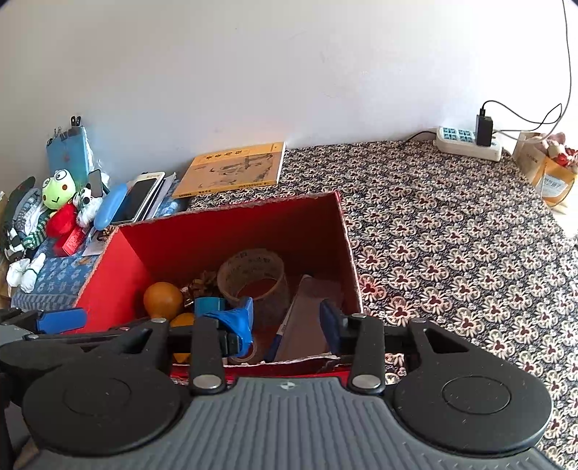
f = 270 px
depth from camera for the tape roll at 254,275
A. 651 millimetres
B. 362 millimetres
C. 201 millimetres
B
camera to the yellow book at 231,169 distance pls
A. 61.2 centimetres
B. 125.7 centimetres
A
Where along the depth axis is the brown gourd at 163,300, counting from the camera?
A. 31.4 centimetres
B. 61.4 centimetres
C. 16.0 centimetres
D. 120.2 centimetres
A
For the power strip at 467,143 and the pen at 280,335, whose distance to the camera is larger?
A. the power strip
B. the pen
A
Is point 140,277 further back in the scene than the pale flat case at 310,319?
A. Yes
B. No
A
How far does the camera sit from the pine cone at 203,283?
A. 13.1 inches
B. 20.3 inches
A
